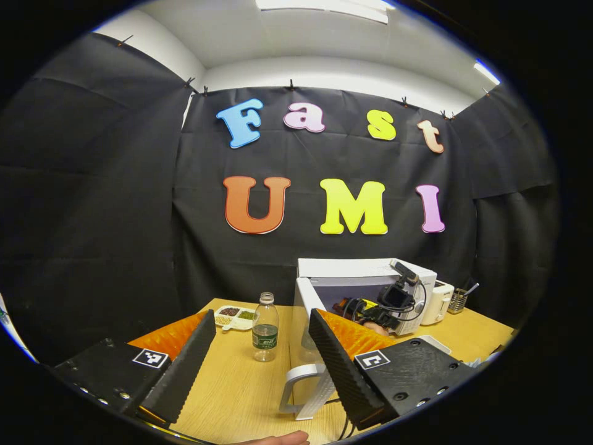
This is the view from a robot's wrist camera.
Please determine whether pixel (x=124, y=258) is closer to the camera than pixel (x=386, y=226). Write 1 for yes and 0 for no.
1
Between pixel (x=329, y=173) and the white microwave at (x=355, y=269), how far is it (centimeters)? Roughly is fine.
55 cm
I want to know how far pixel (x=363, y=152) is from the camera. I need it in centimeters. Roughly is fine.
92 cm
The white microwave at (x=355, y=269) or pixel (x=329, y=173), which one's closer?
the white microwave at (x=355, y=269)
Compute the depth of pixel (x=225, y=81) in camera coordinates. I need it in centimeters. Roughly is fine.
91 cm
